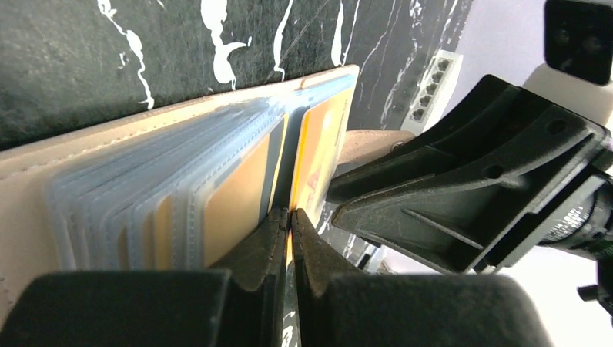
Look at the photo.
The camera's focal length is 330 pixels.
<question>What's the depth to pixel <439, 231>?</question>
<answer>Roughly 18.7 cm.</answer>
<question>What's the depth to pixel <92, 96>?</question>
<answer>Roughly 6.3 cm.</answer>
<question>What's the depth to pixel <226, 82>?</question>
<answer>Roughly 9.4 cm.</answer>
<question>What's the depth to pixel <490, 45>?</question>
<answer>Roughly 43.9 cm.</answer>
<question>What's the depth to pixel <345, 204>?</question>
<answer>Roughly 17.6 cm.</answer>
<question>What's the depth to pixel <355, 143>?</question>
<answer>Roughly 19.5 cm.</answer>
